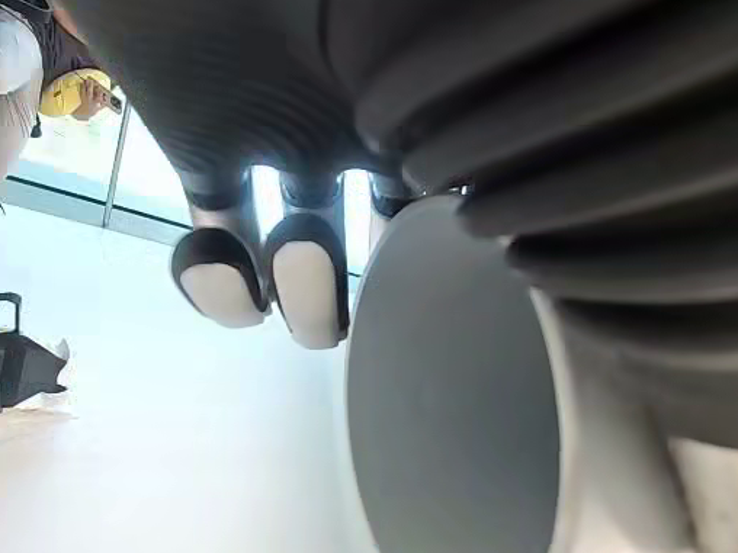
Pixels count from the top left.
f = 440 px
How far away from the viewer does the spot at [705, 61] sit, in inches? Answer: 1.8 in
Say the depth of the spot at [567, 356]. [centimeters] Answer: 6.8 cm
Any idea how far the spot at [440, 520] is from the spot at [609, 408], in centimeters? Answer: 7.4 cm
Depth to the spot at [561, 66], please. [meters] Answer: 0.051 m
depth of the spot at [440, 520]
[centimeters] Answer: 12.1 cm
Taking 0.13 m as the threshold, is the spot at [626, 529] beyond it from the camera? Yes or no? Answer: no
